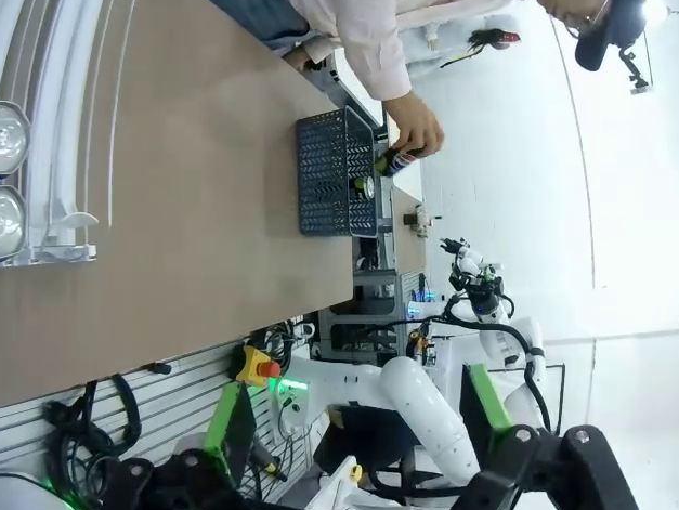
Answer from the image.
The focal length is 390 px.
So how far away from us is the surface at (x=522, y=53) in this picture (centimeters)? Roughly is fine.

Depth: 389 cm.

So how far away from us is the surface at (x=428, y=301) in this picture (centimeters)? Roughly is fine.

Depth: 308 cm.

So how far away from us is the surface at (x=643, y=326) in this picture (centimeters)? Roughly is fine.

Depth: 323 cm.

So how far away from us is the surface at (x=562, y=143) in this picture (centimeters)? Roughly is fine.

Depth: 369 cm.

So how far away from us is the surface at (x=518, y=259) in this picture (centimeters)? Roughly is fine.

Depth: 389 cm.

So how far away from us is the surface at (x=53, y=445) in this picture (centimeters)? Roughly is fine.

Depth: 40 cm.

